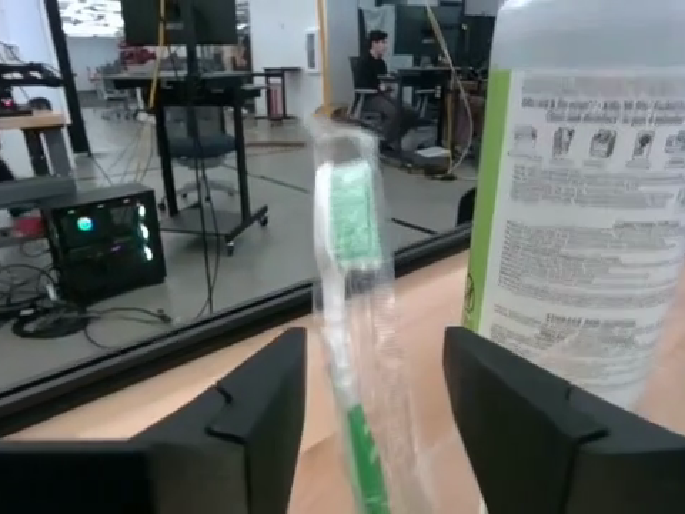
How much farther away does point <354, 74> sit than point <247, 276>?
2.20 meters
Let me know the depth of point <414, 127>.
4.61 meters
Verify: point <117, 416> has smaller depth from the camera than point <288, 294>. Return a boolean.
True
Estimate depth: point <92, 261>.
2.10 meters
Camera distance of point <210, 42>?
2.26 meters
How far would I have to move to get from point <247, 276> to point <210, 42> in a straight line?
1.18 meters
